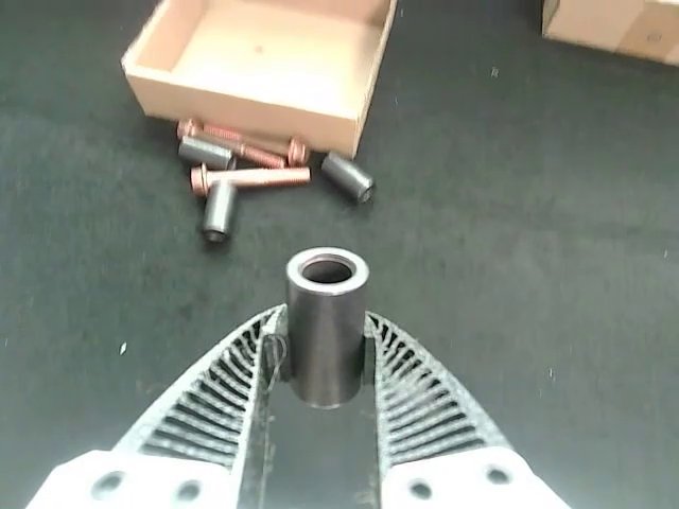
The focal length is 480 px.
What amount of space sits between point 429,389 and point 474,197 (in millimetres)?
239

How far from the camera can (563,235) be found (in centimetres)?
30.7

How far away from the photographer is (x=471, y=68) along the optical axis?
0.380m

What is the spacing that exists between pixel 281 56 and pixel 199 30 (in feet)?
0.230

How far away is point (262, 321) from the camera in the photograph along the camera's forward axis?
0.123 m

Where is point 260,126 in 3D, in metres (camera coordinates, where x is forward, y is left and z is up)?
(0.317, 0.049, 0.079)

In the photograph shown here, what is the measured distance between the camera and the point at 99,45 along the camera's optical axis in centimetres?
37.9

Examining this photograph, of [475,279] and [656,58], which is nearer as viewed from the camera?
[475,279]

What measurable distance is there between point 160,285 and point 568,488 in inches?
9.45

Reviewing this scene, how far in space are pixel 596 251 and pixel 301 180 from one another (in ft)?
0.629

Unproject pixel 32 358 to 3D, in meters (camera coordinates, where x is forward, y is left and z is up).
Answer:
(0.257, 0.161, -0.059)

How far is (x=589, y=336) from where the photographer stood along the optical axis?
0.275 m

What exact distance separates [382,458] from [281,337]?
0.145 feet

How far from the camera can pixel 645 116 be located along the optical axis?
14.15 inches

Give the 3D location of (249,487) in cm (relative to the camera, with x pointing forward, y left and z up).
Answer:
(8.3, 1.5, -4.1)

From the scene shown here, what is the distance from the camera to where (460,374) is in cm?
26.1

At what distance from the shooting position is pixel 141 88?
0.318 metres

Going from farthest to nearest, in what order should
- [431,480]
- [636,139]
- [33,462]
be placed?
[636,139]
[33,462]
[431,480]

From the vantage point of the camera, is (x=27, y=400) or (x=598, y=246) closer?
(x=27, y=400)

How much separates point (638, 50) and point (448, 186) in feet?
0.693

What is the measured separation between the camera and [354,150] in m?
0.323

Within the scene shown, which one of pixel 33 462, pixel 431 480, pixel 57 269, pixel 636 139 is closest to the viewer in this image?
pixel 431 480

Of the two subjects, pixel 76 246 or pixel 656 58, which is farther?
pixel 656 58
